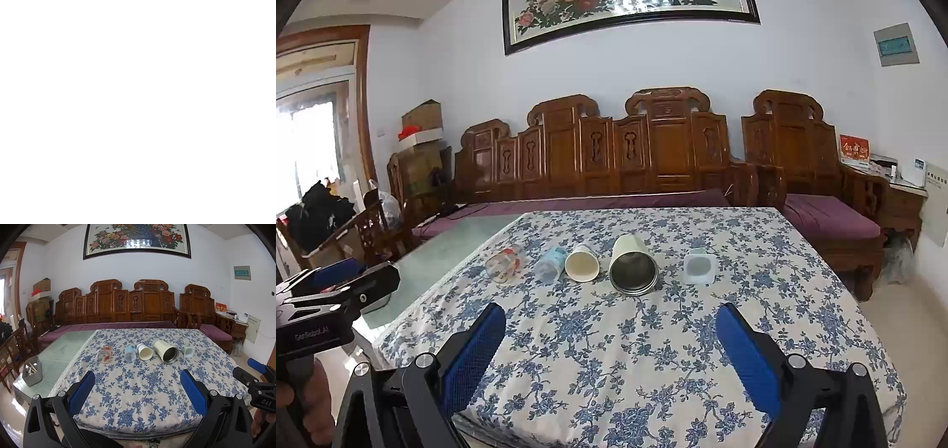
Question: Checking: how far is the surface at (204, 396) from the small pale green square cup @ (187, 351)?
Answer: around 51.1 centimetres

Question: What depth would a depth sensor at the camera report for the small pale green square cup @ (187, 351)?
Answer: around 52.6 centimetres

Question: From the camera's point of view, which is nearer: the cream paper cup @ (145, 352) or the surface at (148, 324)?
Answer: the cream paper cup @ (145, 352)

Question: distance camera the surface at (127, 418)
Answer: around 25.6 centimetres

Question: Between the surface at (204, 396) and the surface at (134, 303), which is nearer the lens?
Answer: the surface at (204, 396)

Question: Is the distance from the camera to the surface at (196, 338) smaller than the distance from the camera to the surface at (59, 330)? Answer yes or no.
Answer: yes

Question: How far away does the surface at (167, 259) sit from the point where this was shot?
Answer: around 127.2 centimetres

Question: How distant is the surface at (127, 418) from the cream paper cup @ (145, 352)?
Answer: around 32.8 centimetres

